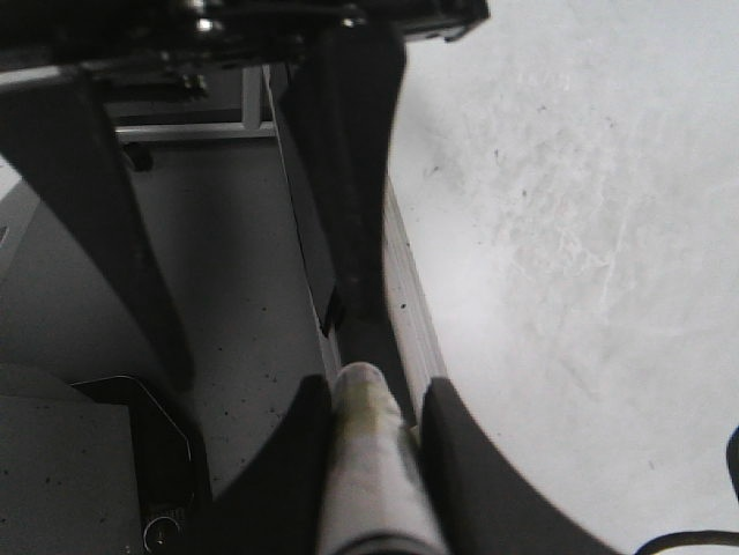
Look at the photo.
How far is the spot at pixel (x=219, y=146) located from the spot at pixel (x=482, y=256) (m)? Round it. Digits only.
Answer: 1.14
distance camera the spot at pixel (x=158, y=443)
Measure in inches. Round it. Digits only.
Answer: 37
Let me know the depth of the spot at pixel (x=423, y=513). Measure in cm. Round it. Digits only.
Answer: 7
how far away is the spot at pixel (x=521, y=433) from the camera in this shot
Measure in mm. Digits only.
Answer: 231
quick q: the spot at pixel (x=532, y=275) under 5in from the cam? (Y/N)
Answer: N
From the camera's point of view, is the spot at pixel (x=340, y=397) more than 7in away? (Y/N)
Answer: N
